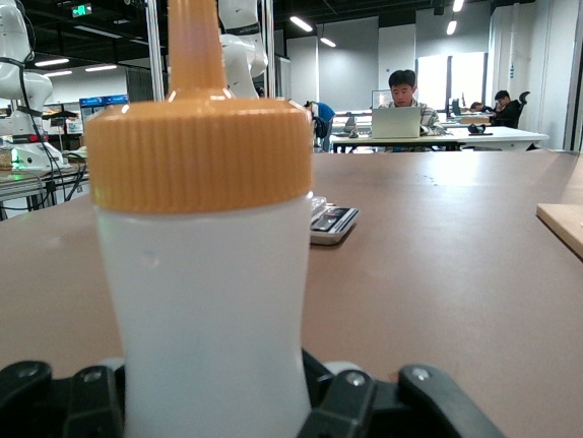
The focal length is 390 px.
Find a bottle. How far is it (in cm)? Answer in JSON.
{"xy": [202, 173], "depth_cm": 7.0}
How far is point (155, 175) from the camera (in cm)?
7.1
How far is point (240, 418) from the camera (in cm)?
8.0
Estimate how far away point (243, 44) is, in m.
1.082
